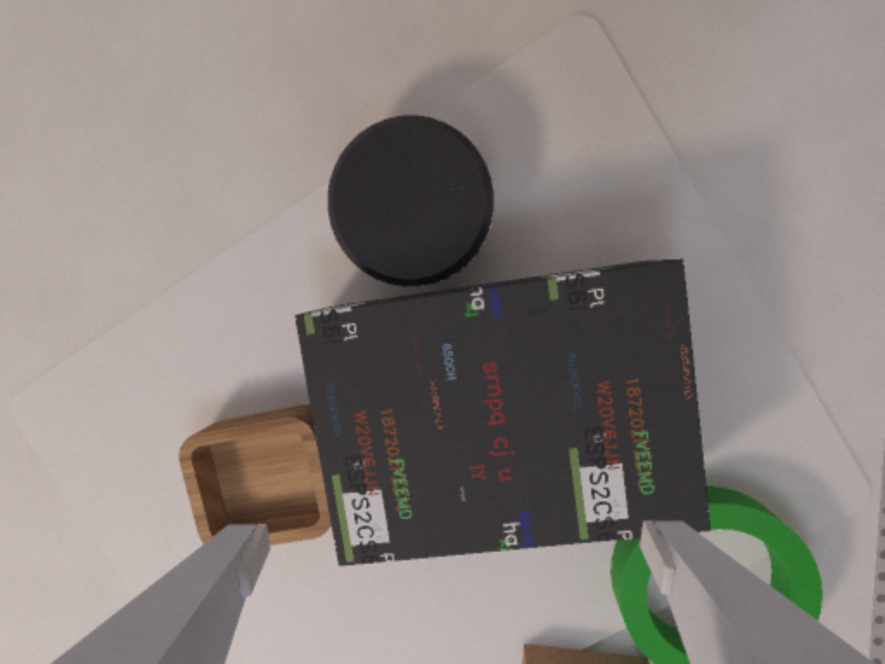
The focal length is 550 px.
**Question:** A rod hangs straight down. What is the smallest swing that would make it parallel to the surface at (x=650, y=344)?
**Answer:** 90°

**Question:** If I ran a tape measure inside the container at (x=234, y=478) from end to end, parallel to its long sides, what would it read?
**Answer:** 6.5 centimeters

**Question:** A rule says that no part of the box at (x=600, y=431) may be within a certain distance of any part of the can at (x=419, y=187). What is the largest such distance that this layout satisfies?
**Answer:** 0.4 centimeters

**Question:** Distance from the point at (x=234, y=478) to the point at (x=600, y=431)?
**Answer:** 21.5 centimeters

